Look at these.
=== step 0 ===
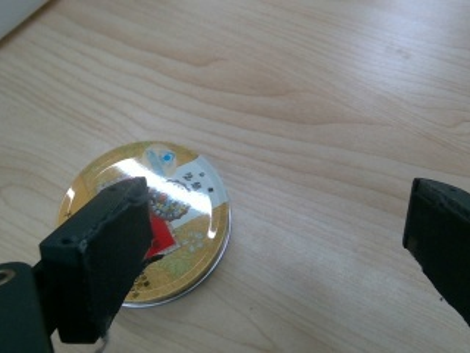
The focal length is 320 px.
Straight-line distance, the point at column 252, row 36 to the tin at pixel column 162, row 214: 14 centimetres.
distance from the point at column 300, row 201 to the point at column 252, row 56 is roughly 10 centimetres
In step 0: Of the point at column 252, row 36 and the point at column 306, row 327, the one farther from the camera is the point at column 252, row 36.
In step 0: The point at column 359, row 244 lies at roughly 15 centimetres from the camera.
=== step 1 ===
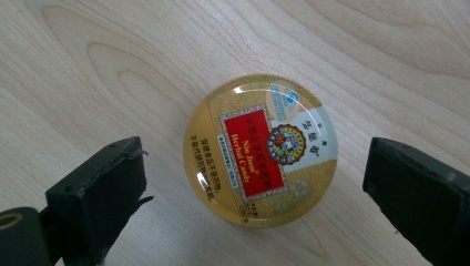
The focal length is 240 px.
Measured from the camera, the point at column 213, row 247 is 13 centimetres away.
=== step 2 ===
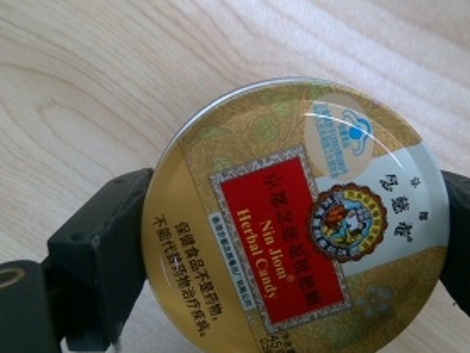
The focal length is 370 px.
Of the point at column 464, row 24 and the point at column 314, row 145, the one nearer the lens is the point at column 314, row 145.
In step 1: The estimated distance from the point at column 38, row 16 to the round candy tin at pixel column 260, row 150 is 13 centimetres.
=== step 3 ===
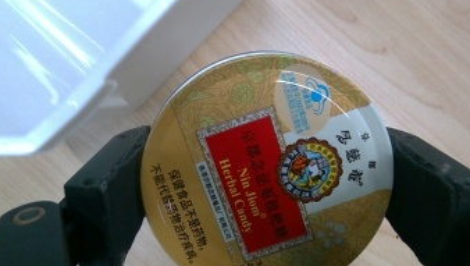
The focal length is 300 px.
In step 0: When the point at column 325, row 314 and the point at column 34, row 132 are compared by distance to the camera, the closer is the point at column 325, row 314.
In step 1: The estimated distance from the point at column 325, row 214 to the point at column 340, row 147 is 4 centimetres.
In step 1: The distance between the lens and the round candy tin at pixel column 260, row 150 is 11 centimetres.
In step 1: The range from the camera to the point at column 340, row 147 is 13 centimetres.
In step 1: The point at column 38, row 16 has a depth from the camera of 12 centimetres.
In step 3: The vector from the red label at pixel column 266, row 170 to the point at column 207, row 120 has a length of 2 centimetres.
